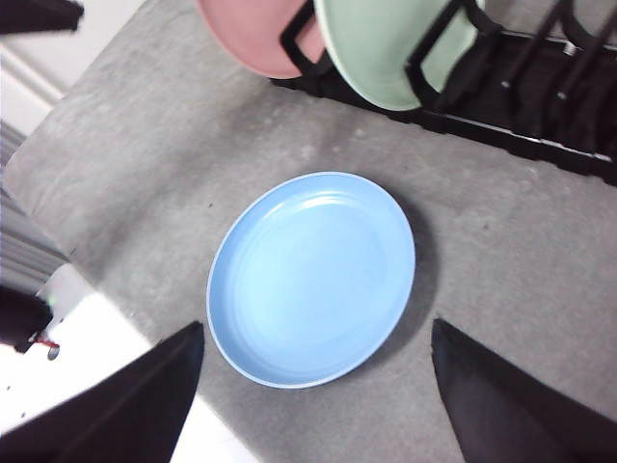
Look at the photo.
(1) Tell me how much farther the gripper must advance to line up with the pink plate located at (247, 26). Measure in millimeters. Format: JSON
Solution: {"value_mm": 424}
(2) Tell me how much farther the gripper must advance to line up with the rack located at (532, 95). Measure in millimeters. Format: JSON
Solution: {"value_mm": 285}
(3) Need the left-right offset of the rack wrt the fingertips. Measure in millimeters. Format: JSON Use signs: + is right.
Solution: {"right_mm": 184}
(4) Vertical misalignment, gripper frame, to the rack: how much and which way in millimeters? Format: JSON Use signs: + is down.
Solution: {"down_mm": -44}
